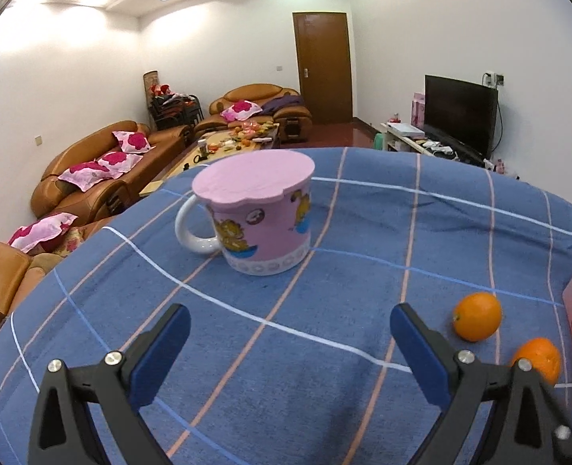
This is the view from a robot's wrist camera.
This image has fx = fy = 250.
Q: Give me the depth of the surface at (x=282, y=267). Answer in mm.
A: About 208 millimetres
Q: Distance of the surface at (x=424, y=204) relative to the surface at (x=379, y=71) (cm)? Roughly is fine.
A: About 334 centimetres
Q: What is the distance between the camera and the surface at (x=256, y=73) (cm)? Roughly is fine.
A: About 337 centimetres
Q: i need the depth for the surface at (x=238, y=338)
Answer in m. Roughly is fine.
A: About 0.16 metres
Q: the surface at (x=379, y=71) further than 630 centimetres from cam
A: No
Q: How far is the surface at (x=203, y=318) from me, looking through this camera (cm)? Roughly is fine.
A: About 17 centimetres
